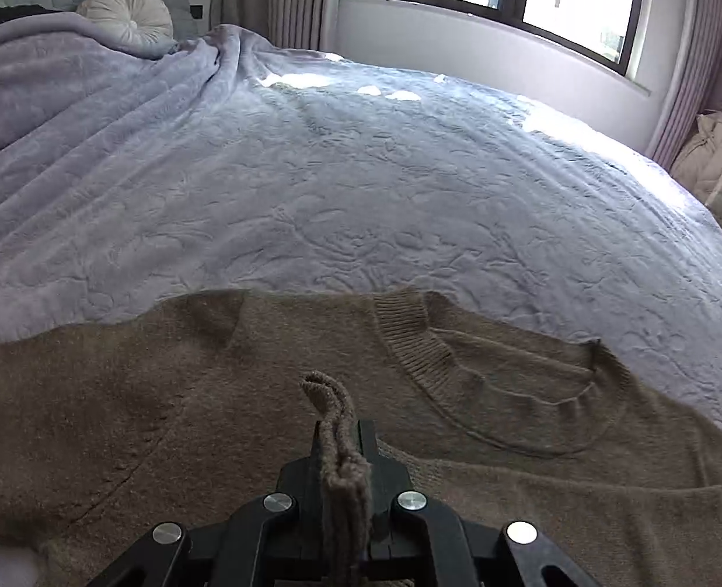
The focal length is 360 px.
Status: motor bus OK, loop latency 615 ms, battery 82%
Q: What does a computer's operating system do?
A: It manages the computer's hardware and lets other programs run on it.
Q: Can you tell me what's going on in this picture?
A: A black gripper is pinching a fold of a brown knitted sweater laid out on a bed with a pale purple-grey blanket, in a room with a window.
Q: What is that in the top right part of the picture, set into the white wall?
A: A dark-framed window
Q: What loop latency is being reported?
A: The reported loop latency is 615 ms.
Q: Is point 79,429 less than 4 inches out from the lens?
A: No
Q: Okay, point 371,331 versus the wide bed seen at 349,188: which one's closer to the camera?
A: Point 371,331
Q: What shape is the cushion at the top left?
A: The cushion is round.
